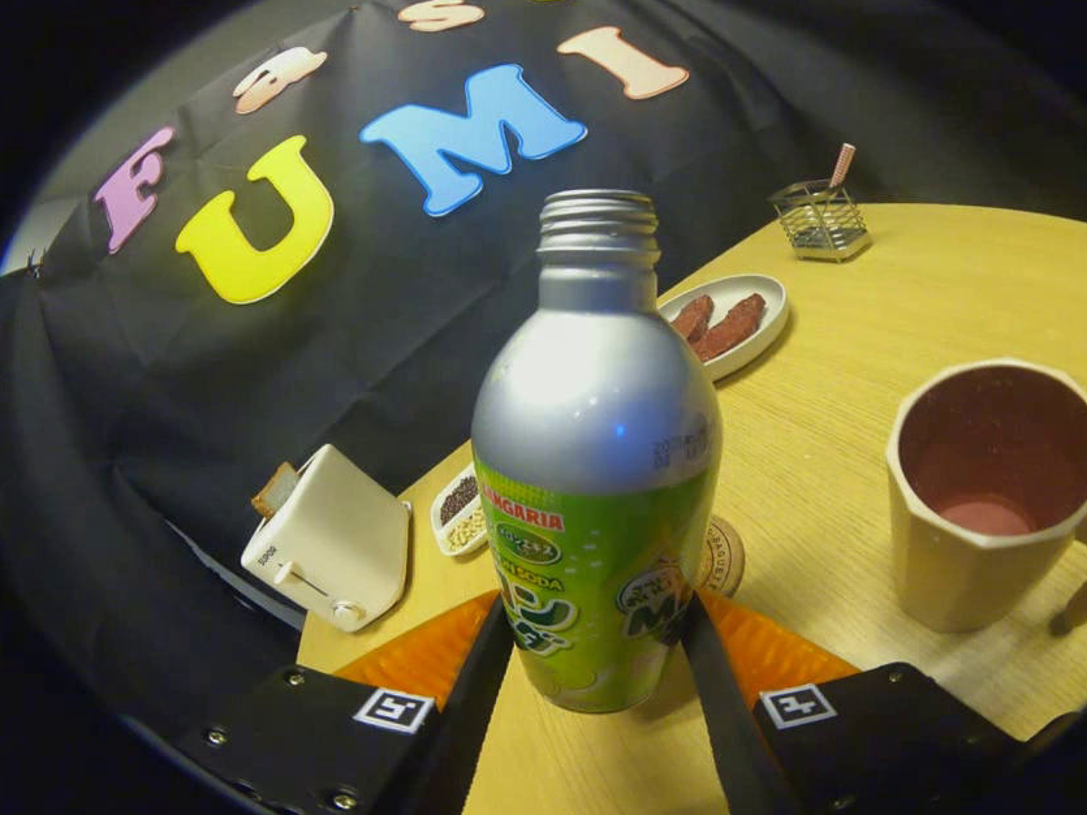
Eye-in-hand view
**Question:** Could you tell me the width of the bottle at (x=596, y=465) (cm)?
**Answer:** Looks like 5.7 cm.

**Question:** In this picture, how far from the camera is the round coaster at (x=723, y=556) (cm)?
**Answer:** That's 22.6 cm.

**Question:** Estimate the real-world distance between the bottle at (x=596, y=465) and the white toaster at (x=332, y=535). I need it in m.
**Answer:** I get 0.363 m.

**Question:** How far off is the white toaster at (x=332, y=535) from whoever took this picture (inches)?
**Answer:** Around 12.9 in.

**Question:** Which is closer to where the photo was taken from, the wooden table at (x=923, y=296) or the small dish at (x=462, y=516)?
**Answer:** Going with the wooden table.

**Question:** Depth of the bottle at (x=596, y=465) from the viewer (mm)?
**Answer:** 83 mm.

